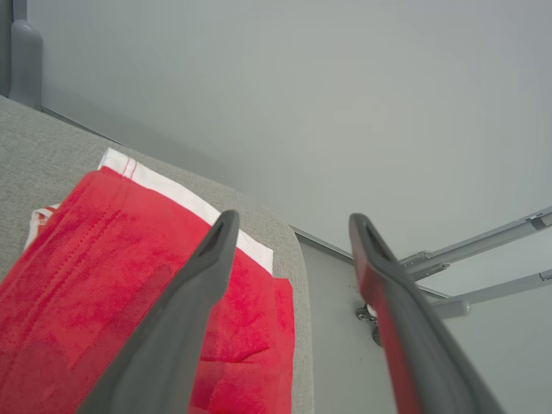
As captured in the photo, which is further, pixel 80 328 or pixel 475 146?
pixel 475 146

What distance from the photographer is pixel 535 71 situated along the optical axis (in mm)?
409

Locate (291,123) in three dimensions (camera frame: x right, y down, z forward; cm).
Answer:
(2.9, -15.7, 52.3)

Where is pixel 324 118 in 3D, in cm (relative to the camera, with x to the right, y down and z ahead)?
(8.9, -16.3, 51.2)

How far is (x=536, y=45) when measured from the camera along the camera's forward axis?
0.377 m

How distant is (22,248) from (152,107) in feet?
1.257

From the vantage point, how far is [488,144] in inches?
20.95

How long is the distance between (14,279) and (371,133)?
53.2cm

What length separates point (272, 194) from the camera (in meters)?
0.693

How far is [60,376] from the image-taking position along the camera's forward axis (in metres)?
0.138

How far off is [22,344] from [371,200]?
66.7cm

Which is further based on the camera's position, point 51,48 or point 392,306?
point 51,48

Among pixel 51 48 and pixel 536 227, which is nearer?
pixel 51 48

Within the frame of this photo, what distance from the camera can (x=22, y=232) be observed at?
0.191 m

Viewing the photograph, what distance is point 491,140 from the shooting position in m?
0.523

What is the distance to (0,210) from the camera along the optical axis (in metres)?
0.191

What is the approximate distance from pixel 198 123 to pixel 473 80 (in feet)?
1.577
